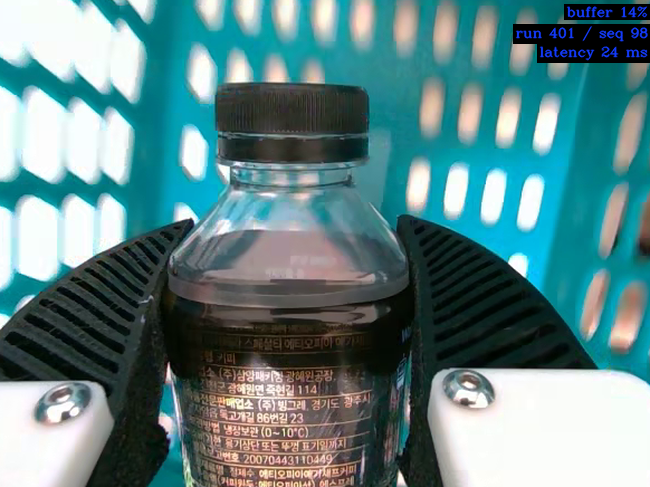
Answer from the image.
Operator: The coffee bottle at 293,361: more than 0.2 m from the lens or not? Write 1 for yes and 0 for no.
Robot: 0
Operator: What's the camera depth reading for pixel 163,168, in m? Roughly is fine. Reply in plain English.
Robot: The range from the camera to pixel 163,168 is 0.21 m.
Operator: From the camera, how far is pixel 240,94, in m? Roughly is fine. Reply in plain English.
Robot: Pixel 240,94 lies at roughly 0.09 m from the camera.
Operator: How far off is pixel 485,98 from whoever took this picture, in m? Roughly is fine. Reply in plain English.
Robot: The camera sees pixel 485,98 at a depth of 0.20 m.
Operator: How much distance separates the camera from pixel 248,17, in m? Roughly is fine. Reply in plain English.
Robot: Seen from the camera, pixel 248,17 lies at a depth of 0.20 m.
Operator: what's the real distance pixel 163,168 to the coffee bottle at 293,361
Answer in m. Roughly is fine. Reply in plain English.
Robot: Measured point to point, pixel 163,168 and the coffee bottle at 293,361 are 0.15 m apart.
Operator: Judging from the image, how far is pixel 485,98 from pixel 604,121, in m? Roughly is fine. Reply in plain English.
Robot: Pixel 604,121 lies at a distance from pixel 485,98 of about 0.05 m.
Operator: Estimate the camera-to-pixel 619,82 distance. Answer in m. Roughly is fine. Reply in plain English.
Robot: The distance between the lens and pixel 619,82 is 0.18 m.
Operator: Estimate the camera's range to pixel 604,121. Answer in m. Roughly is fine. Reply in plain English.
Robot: Pixel 604,121 appears at a camera distance of 0.19 m.
